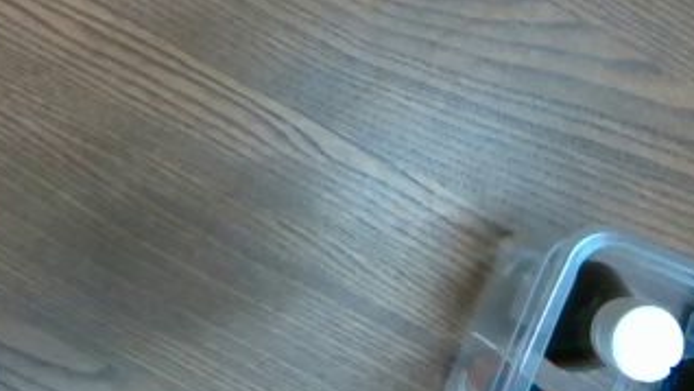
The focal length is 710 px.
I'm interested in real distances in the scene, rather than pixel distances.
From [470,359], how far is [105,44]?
0.843 ft

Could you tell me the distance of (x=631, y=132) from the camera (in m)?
0.41

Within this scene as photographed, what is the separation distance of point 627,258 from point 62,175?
0.31m

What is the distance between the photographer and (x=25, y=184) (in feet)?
1.18

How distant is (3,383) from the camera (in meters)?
0.36

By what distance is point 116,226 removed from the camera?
367 mm

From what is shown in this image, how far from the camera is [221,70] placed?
0.37 metres

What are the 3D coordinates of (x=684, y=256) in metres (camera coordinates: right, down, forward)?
(0.192, 0.034, 0.414)

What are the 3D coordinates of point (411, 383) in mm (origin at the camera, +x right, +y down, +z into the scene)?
(34, 100, 394)

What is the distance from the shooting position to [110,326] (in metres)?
0.37

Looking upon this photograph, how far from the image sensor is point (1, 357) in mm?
362

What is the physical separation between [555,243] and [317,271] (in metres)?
0.13

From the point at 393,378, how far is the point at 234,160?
14.5 cm

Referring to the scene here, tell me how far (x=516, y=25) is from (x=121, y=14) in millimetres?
215

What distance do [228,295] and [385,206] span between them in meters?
0.10

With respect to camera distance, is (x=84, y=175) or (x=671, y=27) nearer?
(x=84, y=175)

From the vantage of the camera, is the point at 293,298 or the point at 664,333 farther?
the point at 293,298

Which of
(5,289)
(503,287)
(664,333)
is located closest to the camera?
(664,333)

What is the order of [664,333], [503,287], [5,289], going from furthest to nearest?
[503,287]
[5,289]
[664,333]

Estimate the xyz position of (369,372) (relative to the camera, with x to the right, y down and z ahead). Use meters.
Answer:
(0.012, 0.094, 0.390)

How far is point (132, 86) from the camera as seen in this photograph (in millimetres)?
364

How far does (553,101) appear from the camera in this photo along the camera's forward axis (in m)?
0.40

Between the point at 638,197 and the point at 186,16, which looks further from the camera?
the point at 638,197
